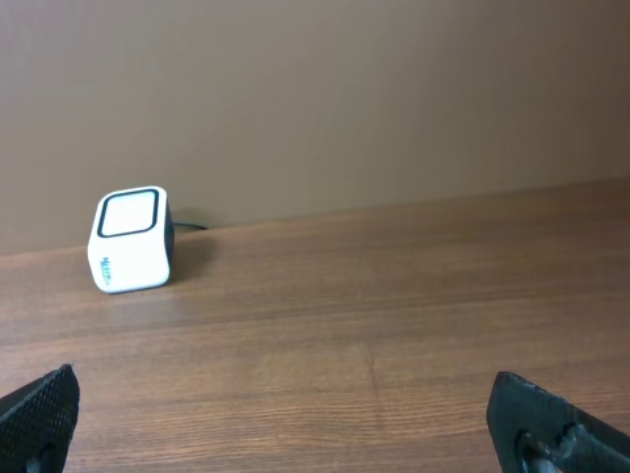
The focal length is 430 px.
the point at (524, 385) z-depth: 8.6 cm.
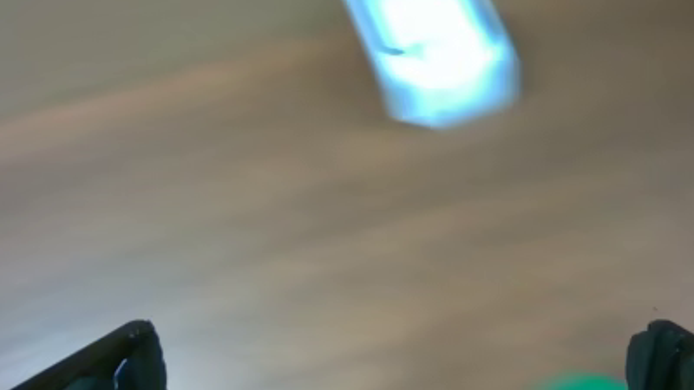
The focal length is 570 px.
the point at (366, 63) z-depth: 55.3 cm.
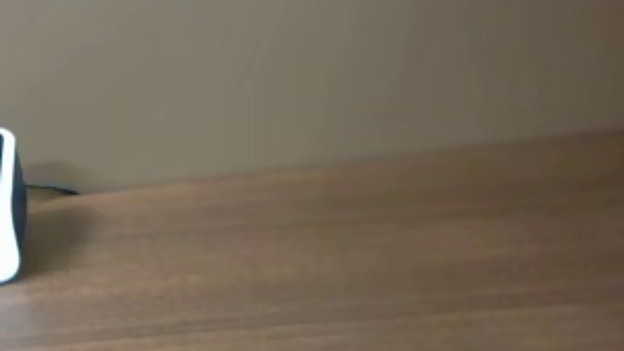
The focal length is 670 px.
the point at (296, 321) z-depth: 42.2 cm.
